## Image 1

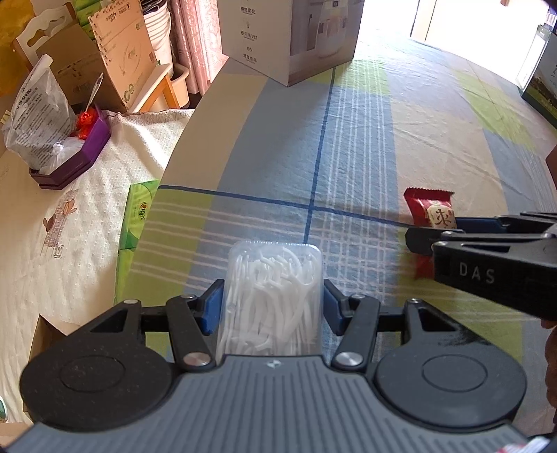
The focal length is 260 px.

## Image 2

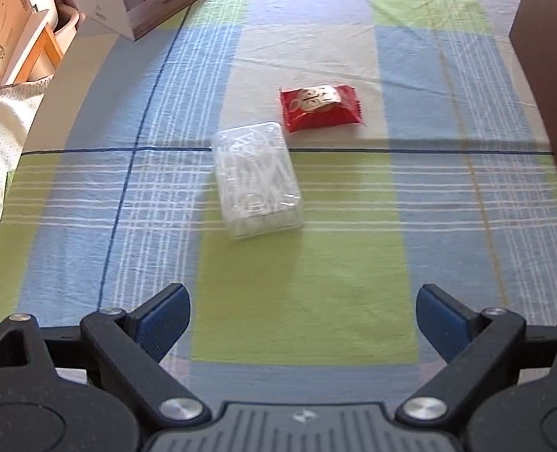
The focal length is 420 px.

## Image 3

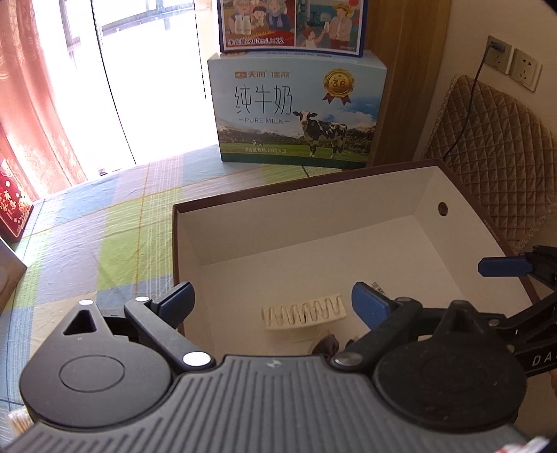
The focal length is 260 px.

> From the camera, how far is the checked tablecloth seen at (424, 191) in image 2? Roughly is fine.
Judging by eye, the checked tablecloth seen at (424, 191) in image 2 is 32 cm from the camera.
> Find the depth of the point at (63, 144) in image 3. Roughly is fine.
The camera sees the point at (63, 144) in image 3 at a depth of 101 cm.
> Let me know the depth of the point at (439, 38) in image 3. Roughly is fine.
The camera sees the point at (439, 38) in image 3 at a depth of 48 cm.
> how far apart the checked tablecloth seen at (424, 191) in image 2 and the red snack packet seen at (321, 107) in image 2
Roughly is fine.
Measured point to point, the checked tablecloth seen at (424, 191) in image 2 and the red snack packet seen at (321, 107) in image 2 are 11 cm apart.
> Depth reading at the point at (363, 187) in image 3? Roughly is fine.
Relative to the camera, the point at (363, 187) in image 3 sits at a depth of 30 cm.
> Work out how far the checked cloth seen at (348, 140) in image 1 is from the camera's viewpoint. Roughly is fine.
The camera sees the checked cloth seen at (348, 140) in image 1 at a depth of 23 cm.
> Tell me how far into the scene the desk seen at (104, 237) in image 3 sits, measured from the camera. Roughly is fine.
The z-distance from the camera to the desk seen at (104, 237) in image 3 is 37 cm.
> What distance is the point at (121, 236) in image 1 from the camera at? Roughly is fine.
The point at (121, 236) in image 1 sits 39 cm from the camera.
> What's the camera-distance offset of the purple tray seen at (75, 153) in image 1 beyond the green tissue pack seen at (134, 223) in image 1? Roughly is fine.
With the green tissue pack seen at (134, 223) in image 1 set to zero depth, the purple tray seen at (75, 153) in image 1 sits at 15 cm.
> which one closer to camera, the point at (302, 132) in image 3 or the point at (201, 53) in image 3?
Checking the point at (302, 132) in image 3 against the point at (201, 53) in image 3, the one with less depth is the point at (302, 132) in image 3.
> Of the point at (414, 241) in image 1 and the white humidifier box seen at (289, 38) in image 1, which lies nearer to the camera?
From the camera's viewpoint, the closer of the point at (414, 241) in image 1 and the white humidifier box seen at (289, 38) in image 1 is the point at (414, 241) in image 1.
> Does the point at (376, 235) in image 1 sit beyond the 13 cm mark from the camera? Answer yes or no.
yes
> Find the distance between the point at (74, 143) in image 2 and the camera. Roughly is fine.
The camera depth at the point at (74, 143) in image 2 is 36 cm.
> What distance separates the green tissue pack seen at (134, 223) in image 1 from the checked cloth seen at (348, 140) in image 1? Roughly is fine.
The segment joining the green tissue pack seen at (134, 223) in image 1 and the checked cloth seen at (348, 140) in image 1 has a length of 36 cm.
